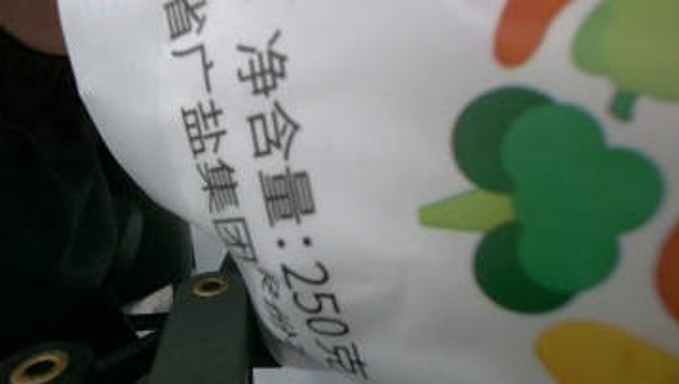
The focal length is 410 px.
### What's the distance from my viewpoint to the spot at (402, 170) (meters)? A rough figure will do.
Approximately 0.05 metres.

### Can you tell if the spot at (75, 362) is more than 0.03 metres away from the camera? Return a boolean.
True

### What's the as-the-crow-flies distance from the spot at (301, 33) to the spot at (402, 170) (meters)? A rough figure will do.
approx 0.02 metres

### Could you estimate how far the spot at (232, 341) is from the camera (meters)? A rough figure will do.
Around 0.07 metres.

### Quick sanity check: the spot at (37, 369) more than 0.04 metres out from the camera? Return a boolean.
True

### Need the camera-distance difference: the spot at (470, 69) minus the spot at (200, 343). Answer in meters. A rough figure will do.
Something like -0.02 metres.

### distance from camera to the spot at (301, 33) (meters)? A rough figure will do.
Depth: 0.05 metres.

